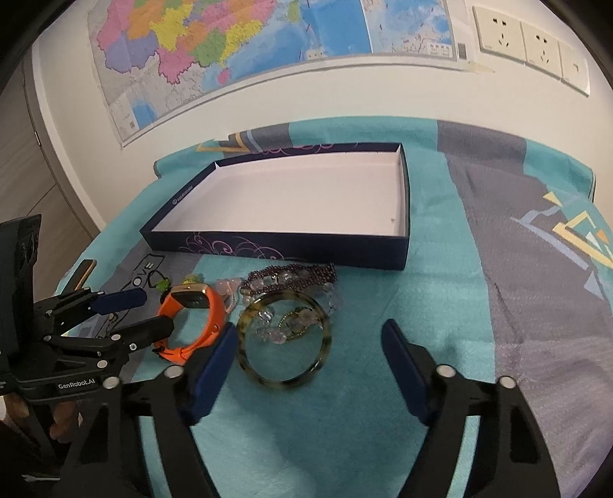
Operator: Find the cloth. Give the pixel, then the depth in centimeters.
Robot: x=441, y=276, 14.9 cm
